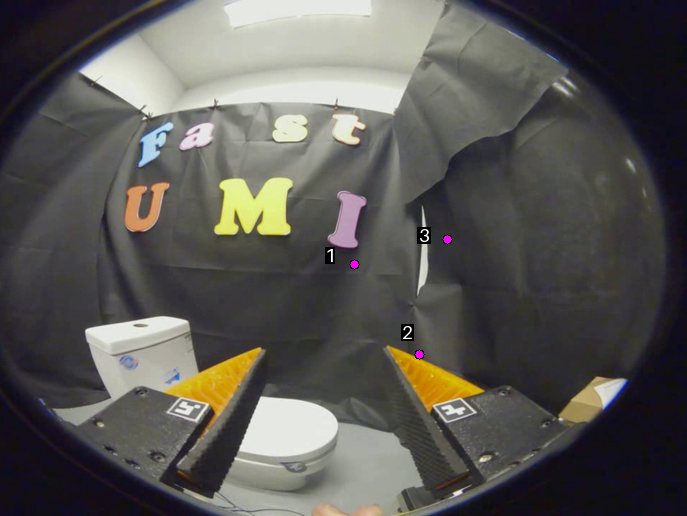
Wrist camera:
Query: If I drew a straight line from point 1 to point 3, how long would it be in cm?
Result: 49.7 centimetres
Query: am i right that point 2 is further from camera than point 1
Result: No
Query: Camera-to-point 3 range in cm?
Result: 78.2 centimetres
